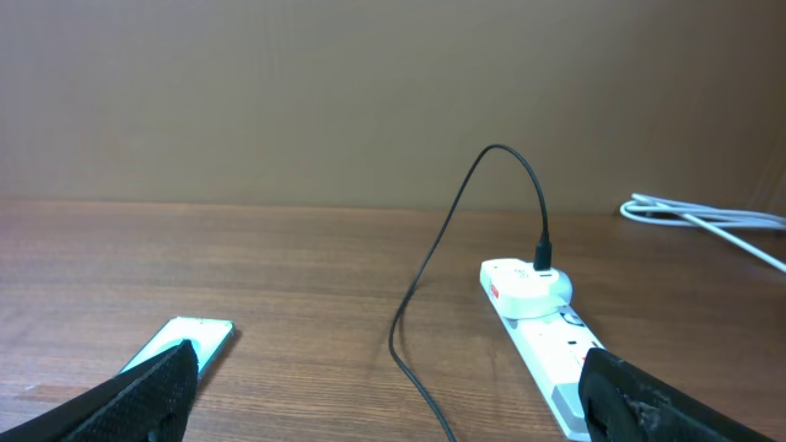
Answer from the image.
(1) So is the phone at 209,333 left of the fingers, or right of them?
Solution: left
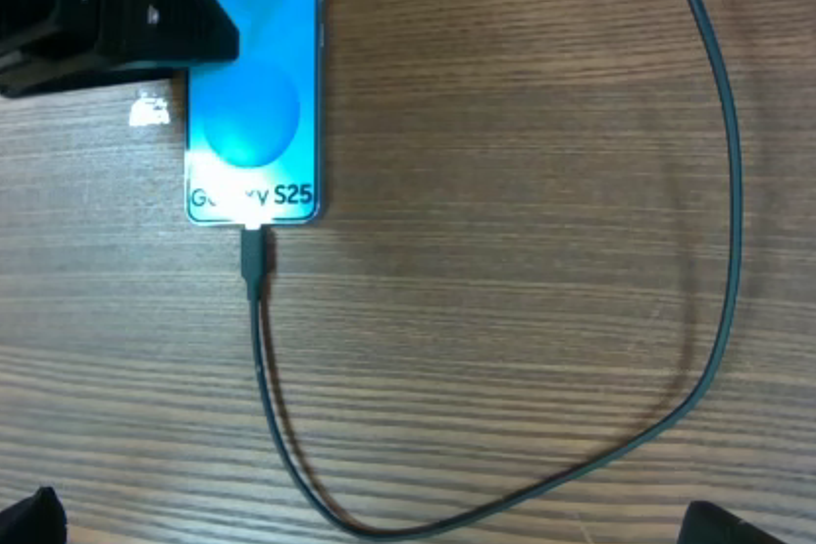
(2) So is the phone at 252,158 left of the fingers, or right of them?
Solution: left
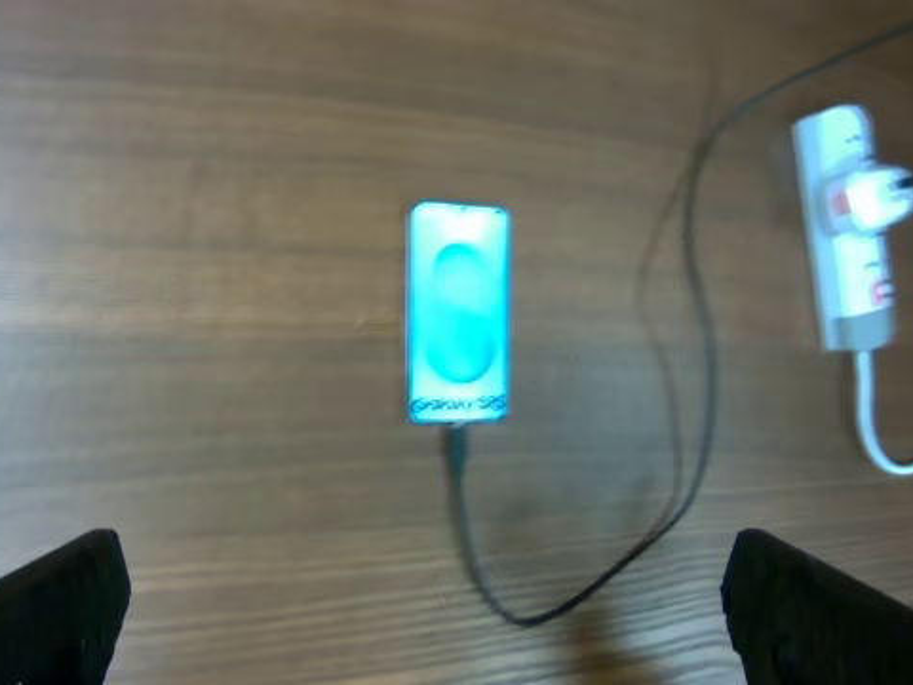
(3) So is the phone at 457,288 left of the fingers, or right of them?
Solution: right
